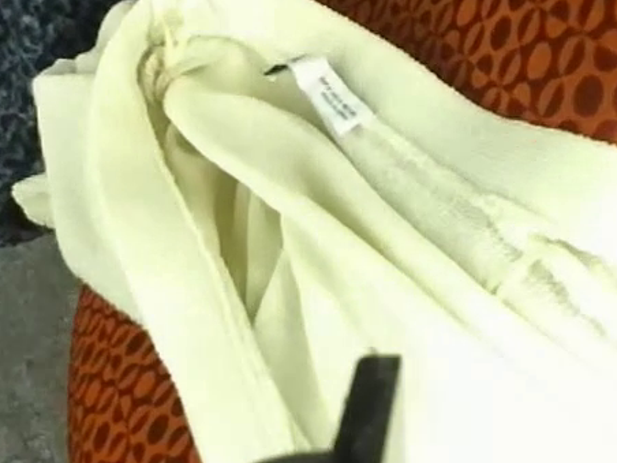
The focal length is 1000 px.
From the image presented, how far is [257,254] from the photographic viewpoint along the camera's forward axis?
1.309ft

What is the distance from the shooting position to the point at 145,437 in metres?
0.423

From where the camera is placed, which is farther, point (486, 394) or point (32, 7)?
point (32, 7)

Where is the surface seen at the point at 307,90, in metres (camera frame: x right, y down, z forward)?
(0.001, -0.052, 0.378)

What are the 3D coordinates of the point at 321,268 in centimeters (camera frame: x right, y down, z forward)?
(0.5, 1.3, 35.8)

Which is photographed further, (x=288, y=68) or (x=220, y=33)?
(x=220, y=33)

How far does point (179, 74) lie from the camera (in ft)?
1.472

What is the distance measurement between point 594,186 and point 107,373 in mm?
268

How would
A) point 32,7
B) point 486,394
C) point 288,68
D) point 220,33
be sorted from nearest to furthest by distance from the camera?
1. point 486,394
2. point 288,68
3. point 220,33
4. point 32,7

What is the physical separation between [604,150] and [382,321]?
94 mm

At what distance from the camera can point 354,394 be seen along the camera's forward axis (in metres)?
0.141

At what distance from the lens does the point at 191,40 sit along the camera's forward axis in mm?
442

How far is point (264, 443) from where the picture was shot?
0.344m

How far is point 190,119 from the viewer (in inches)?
16.84

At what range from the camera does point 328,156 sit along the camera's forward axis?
36.7 cm

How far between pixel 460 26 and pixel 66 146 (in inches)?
8.25

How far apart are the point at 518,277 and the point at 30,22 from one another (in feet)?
1.197

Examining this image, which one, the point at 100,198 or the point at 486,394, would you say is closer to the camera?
the point at 486,394

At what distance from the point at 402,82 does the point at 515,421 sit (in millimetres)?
128

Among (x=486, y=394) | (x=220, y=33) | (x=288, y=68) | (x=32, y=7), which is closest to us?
(x=486, y=394)

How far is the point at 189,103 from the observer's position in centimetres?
43.2

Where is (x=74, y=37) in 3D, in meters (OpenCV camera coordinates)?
(-0.124, -0.105, 0.577)

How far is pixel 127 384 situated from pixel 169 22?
0.158m
